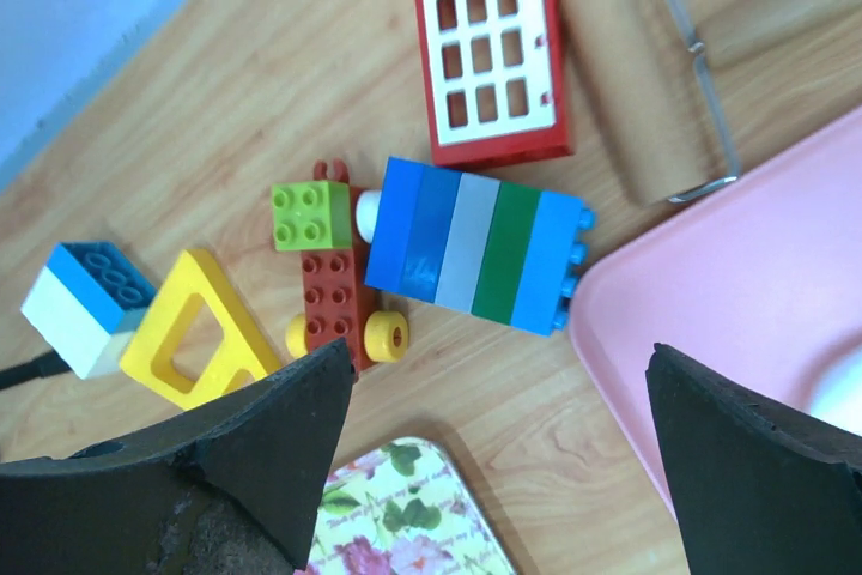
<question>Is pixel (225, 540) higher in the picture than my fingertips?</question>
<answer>No.</answer>
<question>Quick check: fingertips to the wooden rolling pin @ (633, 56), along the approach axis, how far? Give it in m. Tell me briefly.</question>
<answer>0.134 metres.</answer>
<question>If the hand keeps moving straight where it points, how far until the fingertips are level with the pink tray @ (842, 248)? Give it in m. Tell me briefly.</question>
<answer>Approx. 0.077 metres.</answer>
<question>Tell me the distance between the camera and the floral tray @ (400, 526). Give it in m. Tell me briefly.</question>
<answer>Close to 0.296 metres.</answer>
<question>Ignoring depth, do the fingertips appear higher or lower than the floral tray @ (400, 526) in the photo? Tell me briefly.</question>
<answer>The fingertips are higher in the photo.</answer>
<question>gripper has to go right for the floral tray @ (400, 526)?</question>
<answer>No</answer>
